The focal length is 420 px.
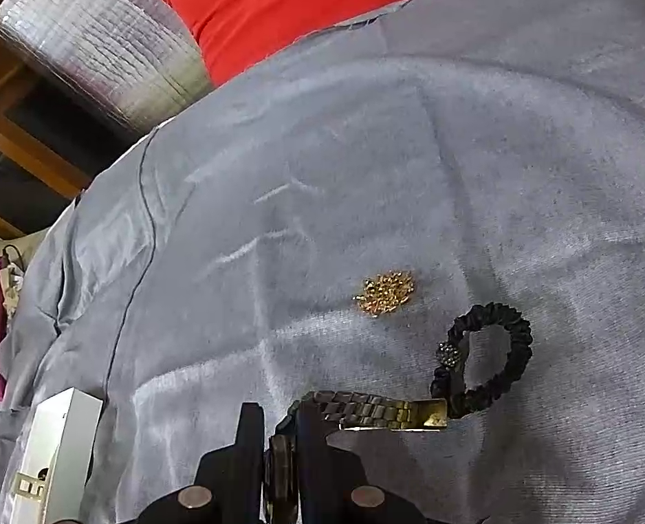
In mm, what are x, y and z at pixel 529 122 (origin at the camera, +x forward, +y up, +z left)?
(262, 100, -147)

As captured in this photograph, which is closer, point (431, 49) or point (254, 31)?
point (431, 49)

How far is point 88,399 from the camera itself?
40.3cm

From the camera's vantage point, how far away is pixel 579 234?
0.665 ft

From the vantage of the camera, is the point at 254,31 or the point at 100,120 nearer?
the point at 254,31

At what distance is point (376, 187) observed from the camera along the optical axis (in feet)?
1.078

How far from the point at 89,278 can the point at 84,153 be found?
19.74 inches

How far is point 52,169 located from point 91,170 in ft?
0.391

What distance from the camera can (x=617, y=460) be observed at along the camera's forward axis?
134 mm

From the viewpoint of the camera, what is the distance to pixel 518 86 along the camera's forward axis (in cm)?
27.7

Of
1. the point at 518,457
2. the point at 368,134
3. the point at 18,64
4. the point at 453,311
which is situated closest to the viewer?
the point at 518,457

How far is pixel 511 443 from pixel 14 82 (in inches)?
49.36

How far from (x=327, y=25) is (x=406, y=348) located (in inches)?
23.01

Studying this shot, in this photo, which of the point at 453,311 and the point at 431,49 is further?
the point at 431,49

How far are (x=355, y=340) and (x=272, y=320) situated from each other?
0.078 m

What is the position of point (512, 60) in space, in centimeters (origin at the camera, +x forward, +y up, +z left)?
(30.5, 17.3, -16.4)

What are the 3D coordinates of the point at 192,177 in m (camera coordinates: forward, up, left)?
(0.603, 0.128, 0.191)

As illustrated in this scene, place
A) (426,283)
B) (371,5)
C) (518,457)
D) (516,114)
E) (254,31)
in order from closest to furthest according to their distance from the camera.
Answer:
(518,457) < (426,283) < (516,114) < (371,5) < (254,31)

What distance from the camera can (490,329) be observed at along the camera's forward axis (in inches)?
8.25

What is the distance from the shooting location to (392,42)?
0.466 meters

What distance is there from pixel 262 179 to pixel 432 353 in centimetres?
30.4

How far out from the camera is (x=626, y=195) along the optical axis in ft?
0.627

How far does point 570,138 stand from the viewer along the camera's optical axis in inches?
9.20
